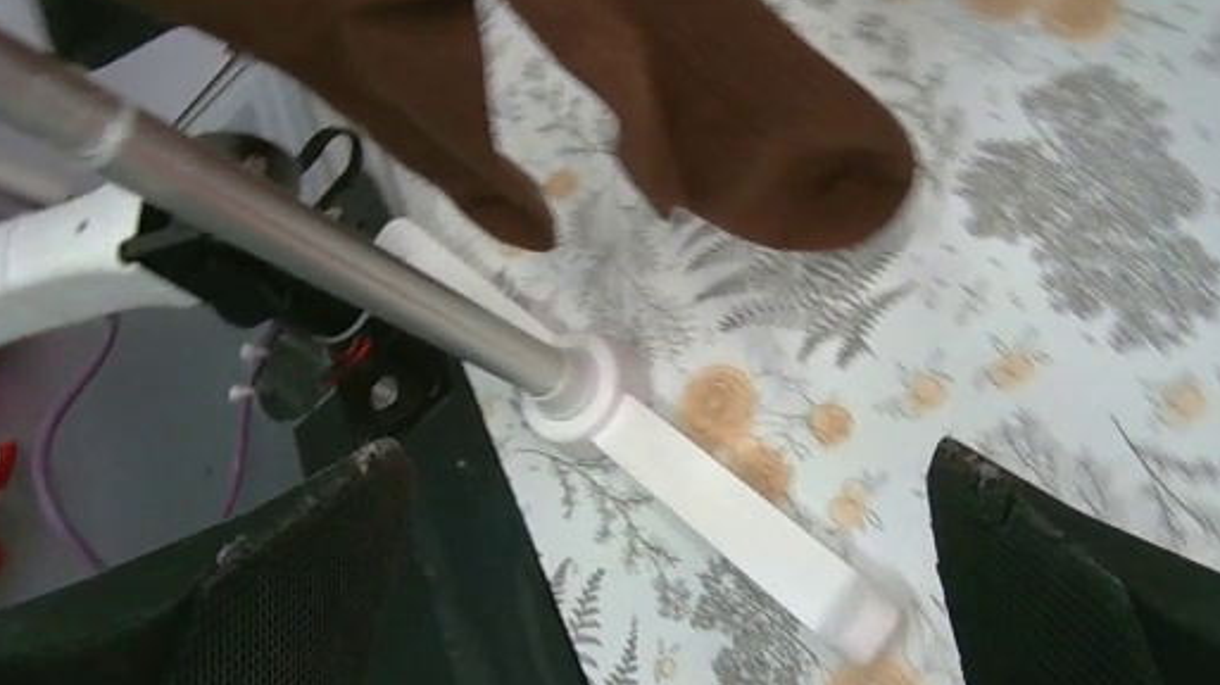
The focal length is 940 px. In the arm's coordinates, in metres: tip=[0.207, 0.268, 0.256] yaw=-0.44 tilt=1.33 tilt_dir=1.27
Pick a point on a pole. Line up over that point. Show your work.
Pole: pixel (15, 84)
Spot straight below the gripper: (994, 627)
Error right in the image ~ -0.164 m
Error up in the image ~ 0.109 m
Image right, in the arm's axes = (cos(yaw), sin(yaw)) = (cos(-0.44), sin(-0.44)) = (0.905, -0.426)
Image up, in the arm's axes = (-sin(yaw), cos(yaw)) = (0.426, 0.905)
Move = error right * image right + error up * image up = -0.164 * (0.905, -0.426) + 0.109 * (0.426, 0.905) = (-0.102, 0.169) m
Goal = tip + move = (0.207, 0.268) + (-0.102, 0.169) = (0.105, 0.437) m
Distance to move = sqrt((-0.102)**2 + 0.169**2) = 0.197 m
Lined up before the move (within 0.02 m)? 0.197 >= 0.02, so no
